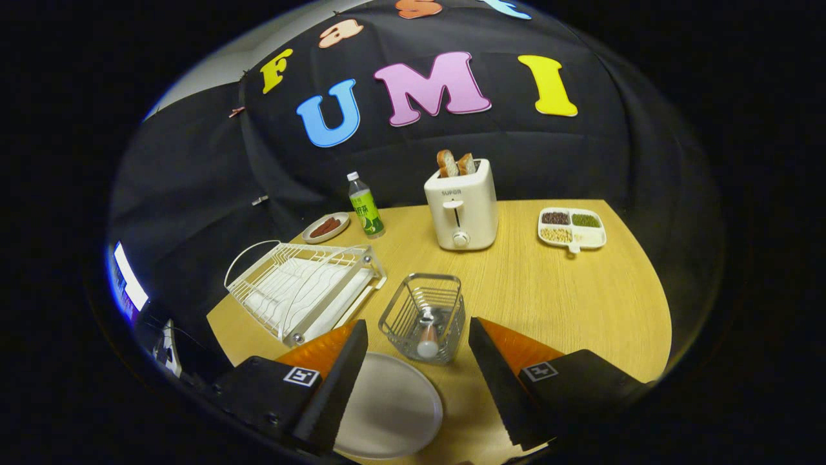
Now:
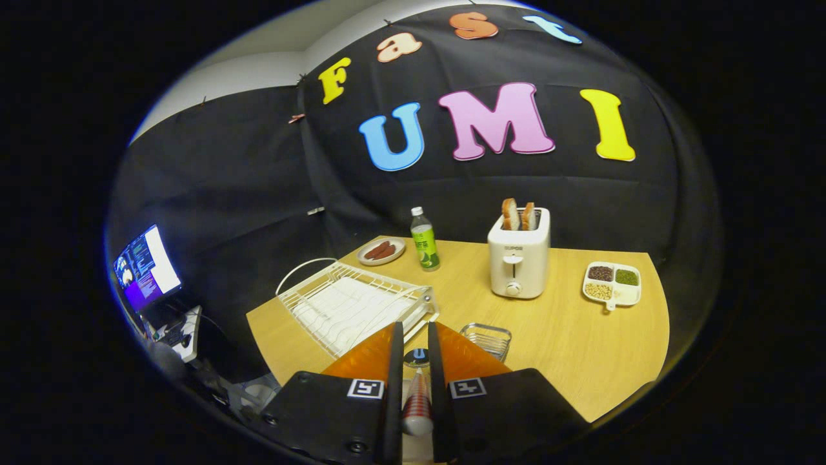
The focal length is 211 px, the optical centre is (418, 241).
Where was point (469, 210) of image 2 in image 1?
[409, 173]
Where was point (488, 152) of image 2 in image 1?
[424, 115]
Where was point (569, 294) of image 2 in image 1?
[524, 241]
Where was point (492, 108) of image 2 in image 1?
[426, 76]
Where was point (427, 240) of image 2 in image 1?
[366, 204]
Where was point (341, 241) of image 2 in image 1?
[288, 228]
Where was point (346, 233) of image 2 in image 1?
[292, 219]
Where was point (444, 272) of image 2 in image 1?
[389, 237]
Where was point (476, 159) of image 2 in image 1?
[412, 123]
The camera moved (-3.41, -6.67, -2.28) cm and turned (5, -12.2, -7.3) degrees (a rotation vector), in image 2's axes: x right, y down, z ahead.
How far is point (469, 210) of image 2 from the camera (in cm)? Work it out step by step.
Same point in image 1: (409, 173)
Lens distortion: too large to triangulate
Depth by eye ~ 75.4 cm
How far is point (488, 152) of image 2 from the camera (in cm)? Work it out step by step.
Same point in image 1: (424, 115)
Lens distortion: too large to triangulate
Depth by eye ~ 61.0 cm
